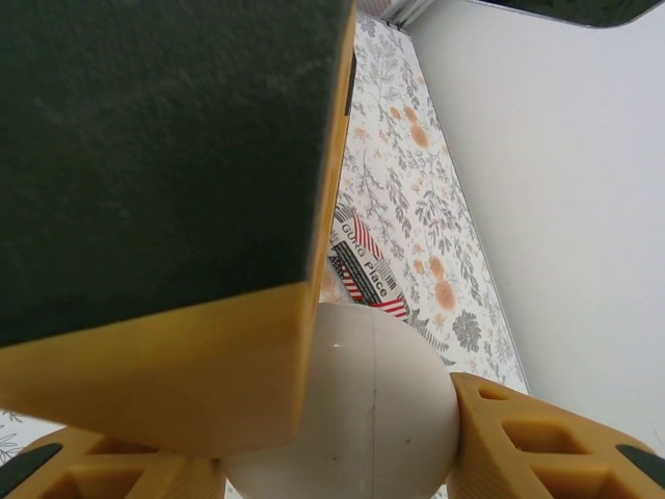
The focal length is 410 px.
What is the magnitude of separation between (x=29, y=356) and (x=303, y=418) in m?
0.045

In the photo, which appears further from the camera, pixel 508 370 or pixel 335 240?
pixel 508 370

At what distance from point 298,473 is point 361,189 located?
0.473 meters

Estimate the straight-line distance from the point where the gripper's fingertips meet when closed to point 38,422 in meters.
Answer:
0.264

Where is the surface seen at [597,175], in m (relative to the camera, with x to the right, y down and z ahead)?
(0.380, -0.105, 0.583)

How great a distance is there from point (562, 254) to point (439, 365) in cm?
63.3

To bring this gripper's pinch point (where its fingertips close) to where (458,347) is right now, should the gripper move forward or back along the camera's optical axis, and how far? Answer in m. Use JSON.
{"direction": "forward", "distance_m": 0.449}

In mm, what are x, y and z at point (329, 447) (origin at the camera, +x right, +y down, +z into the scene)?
(-1, 35, 72)

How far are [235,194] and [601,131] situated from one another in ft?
2.251

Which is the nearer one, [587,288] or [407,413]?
[407,413]

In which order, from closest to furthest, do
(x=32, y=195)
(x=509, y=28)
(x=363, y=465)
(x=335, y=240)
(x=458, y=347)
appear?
(x=32, y=195) → (x=363, y=465) → (x=335, y=240) → (x=458, y=347) → (x=509, y=28)

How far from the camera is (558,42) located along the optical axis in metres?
0.622

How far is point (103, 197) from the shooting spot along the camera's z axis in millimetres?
36

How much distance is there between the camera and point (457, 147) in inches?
29.72

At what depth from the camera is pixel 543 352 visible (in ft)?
2.108

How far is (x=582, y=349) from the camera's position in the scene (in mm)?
601

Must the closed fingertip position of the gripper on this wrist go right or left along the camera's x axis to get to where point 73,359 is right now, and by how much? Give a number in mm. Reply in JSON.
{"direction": "left", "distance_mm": 27}

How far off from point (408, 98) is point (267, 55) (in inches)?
27.57

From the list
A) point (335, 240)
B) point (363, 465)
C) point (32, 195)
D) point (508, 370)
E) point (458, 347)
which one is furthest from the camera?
point (508, 370)

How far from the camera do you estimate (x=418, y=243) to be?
56.5cm

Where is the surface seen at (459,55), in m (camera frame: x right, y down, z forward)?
(0.233, -0.356, 0.751)

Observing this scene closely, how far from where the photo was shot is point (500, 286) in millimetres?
695

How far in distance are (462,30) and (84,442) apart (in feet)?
2.799

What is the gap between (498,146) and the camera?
2.283 feet

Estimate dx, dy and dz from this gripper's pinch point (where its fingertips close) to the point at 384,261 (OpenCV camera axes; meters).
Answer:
(0.059, -0.019, 0.384)

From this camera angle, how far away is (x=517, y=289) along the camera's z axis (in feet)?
2.211

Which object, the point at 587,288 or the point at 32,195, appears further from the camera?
the point at 587,288
